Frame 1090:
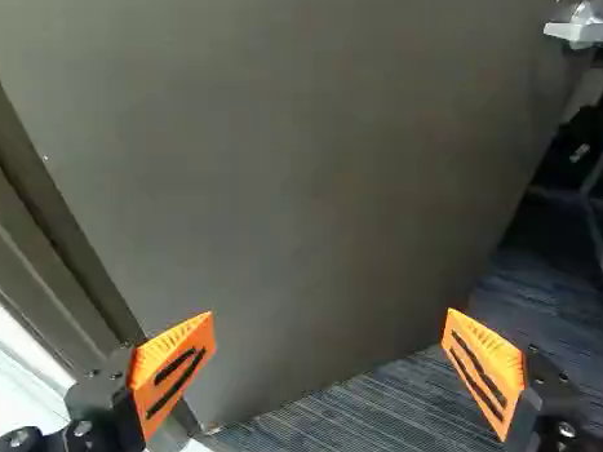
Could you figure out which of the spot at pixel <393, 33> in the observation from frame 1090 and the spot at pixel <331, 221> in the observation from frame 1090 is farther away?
the spot at pixel <331, 221> in the observation from frame 1090
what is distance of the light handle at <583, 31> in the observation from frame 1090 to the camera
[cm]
about 47.1cm
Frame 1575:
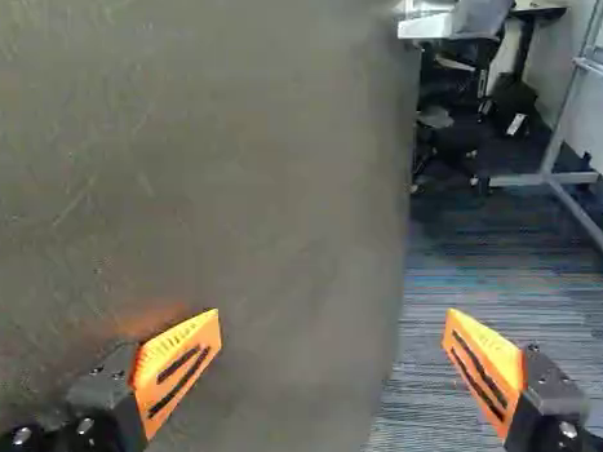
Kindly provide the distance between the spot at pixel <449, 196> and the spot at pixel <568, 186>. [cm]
about 65.2cm
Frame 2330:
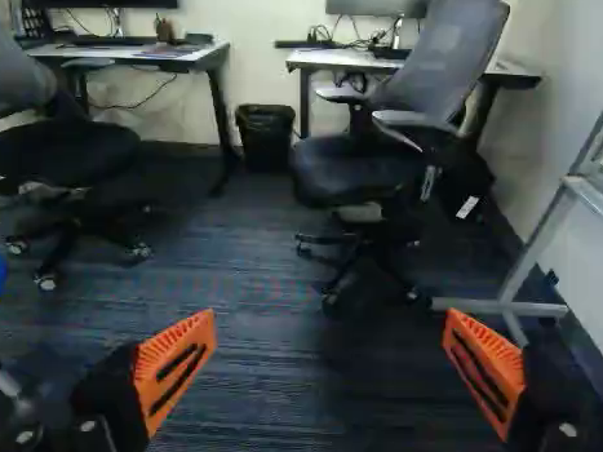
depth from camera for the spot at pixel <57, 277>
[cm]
about 140.3cm
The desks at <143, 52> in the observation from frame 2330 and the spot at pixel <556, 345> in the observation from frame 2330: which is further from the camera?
the desks at <143, 52> in the observation from frame 2330
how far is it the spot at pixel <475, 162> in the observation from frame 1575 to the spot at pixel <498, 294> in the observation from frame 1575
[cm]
about 115.8cm
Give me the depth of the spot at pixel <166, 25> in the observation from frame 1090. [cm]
about 34.1cm
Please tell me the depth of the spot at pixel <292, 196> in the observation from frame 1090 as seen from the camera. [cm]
about 52.0cm
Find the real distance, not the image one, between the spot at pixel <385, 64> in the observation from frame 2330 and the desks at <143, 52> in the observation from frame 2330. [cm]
about 121.3cm
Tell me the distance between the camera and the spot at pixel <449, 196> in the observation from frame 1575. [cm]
about 173.5cm
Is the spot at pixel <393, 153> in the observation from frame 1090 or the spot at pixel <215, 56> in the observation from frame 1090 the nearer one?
the spot at pixel <215, 56> in the observation from frame 1090
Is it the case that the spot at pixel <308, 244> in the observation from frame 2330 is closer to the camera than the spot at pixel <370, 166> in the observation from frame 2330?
no
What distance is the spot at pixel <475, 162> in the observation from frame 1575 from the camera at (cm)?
about 201.1cm
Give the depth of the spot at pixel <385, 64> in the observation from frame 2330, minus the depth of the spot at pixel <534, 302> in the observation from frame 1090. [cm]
30.6cm
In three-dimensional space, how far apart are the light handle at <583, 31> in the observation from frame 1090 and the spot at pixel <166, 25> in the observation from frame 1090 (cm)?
about 61.0cm
